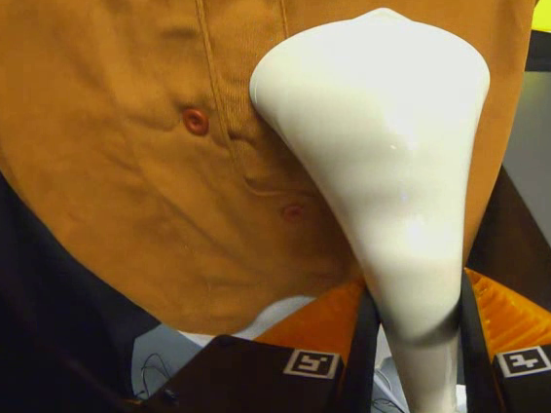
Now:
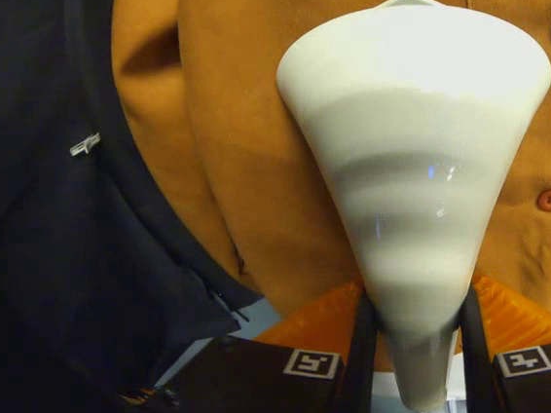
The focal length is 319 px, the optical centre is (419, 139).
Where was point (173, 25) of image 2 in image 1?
moved
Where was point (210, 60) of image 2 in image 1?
moved
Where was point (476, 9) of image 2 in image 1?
moved
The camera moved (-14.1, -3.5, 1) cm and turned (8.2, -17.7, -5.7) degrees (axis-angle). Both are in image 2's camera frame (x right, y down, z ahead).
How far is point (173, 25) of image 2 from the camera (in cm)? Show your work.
In image 1: it moved, so can't triangulate
Estimated depth: about 10.8 cm
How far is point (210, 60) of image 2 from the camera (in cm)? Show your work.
In image 1: it moved, so can't triangulate
Estimated depth: about 11.2 cm
